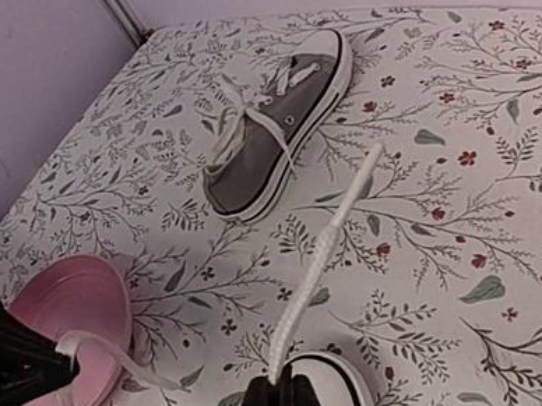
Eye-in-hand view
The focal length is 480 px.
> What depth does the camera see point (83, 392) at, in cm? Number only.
39.9
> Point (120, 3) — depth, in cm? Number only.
80.6
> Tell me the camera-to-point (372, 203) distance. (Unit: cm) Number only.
40.4
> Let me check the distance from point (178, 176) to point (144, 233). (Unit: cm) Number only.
7.9
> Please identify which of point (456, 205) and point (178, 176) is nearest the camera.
point (456, 205)
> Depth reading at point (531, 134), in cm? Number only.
36.9
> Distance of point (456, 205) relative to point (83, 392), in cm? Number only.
36.9
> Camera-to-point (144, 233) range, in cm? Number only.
50.2
